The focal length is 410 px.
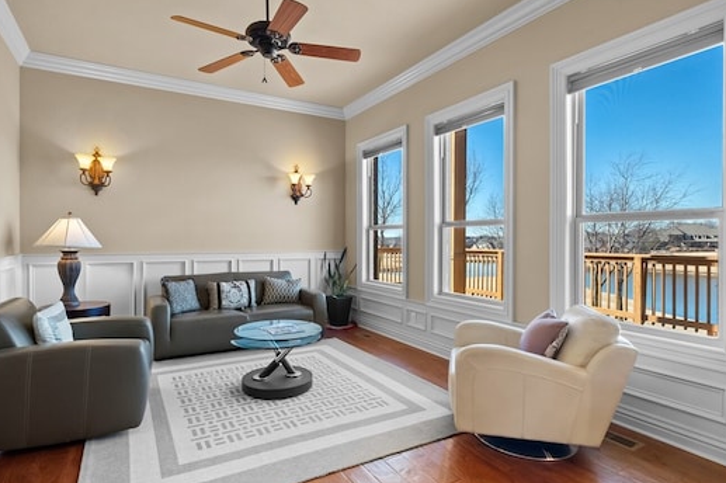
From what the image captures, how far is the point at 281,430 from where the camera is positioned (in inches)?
101

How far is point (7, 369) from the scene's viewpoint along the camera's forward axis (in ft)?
6.95

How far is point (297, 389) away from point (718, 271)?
2.80 meters

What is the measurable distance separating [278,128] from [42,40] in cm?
266

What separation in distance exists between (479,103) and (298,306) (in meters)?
2.90

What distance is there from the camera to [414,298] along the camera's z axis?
15.6 ft

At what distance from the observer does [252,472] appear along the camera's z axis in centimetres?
210

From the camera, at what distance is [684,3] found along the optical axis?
2.54 meters

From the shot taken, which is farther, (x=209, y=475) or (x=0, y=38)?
(x=0, y=38)

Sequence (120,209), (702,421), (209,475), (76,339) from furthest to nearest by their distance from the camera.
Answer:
1. (120,209)
2. (76,339)
3. (702,421)
4. (209,475)

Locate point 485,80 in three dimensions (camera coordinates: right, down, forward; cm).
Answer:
(111, -147, 384)

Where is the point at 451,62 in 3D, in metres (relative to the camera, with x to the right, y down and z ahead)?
(0.88, -1.79, 4.19)

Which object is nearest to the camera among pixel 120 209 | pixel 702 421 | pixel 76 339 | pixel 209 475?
pixel 209 475

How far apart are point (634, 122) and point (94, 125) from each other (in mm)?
5134

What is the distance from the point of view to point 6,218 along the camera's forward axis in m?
3.62

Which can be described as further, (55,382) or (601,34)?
(601,34)

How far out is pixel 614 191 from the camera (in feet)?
9.89

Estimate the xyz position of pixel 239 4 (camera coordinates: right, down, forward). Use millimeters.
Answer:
(-1009, -1916, 3295)

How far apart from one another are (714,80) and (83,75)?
18.2 feet

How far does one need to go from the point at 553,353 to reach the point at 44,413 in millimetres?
2932

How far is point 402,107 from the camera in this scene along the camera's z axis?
496 cm

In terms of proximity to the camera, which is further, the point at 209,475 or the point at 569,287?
the point at 569,287

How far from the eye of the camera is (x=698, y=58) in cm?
262
